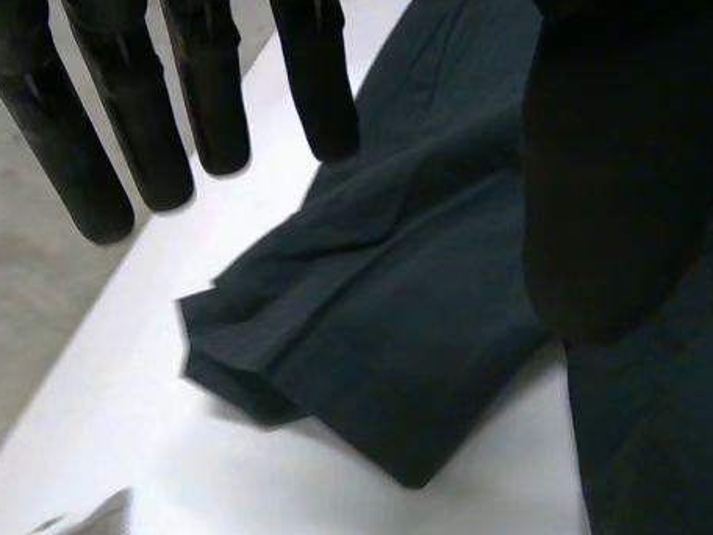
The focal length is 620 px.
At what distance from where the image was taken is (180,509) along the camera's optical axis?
1.112 feet

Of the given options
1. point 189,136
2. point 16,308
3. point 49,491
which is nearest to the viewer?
point 49,491

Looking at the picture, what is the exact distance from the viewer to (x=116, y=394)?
0.48 metres

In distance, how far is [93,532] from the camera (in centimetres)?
36.3

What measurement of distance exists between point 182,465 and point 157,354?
0.14m

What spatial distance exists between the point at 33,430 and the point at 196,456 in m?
0.30

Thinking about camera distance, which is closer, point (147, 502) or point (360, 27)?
point (147, 502)

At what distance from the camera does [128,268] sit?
67.2cm

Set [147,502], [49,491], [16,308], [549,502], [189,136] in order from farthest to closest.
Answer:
1. [189,136]
2. [16,308]
3. [49,491]
4. [147,502]
5. [549,502]

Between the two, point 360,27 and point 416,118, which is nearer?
point 416,118

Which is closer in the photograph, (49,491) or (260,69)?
(49,491)

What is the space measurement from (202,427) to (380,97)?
9.57 inches

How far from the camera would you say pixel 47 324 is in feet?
2.10

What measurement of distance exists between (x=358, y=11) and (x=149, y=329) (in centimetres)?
40.7

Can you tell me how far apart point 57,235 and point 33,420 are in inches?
7.99

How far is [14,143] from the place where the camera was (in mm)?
632

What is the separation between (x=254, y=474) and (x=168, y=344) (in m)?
0.19

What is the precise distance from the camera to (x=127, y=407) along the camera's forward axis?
0.46 m

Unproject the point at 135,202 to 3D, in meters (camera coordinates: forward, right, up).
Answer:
(0.728, -0.268, 0.078)

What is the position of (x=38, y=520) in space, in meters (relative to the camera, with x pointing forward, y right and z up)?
(0.440, -0.243, -0.193)

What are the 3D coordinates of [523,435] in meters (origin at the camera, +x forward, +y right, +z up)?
(0.247, 0.066, -0.067)

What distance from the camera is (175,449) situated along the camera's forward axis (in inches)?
14.91

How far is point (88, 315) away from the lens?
2.184 ft
